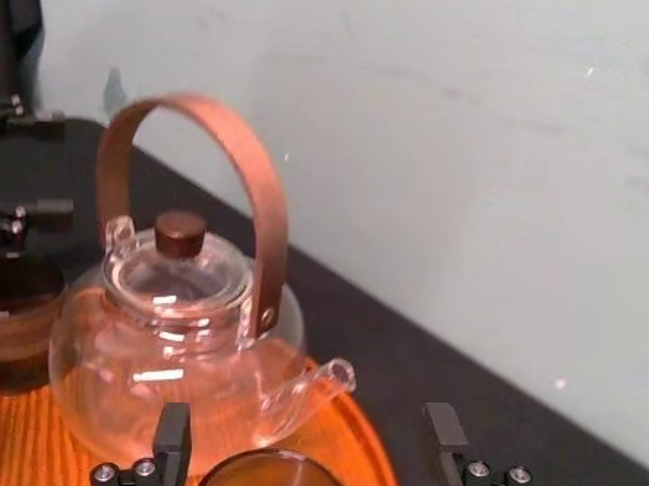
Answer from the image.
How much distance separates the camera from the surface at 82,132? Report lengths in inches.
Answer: 30.0 in
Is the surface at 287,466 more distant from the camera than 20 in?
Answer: No
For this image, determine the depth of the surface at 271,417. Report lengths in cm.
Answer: 28.9 cm
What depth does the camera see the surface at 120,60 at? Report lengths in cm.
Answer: 73.7 cm
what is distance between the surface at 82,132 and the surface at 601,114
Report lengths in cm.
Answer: 64.5 cm
